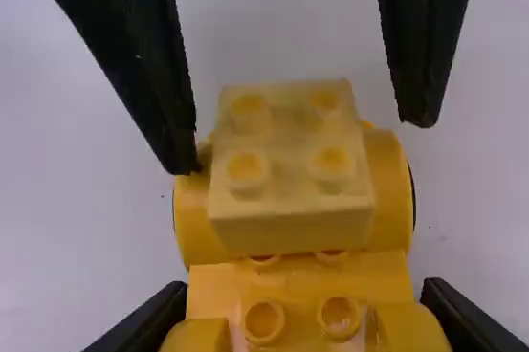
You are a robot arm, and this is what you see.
Lining up the fingers on the pale yellow two-by-two brick means moving them 0.4 cm left and 4.1 cm up.
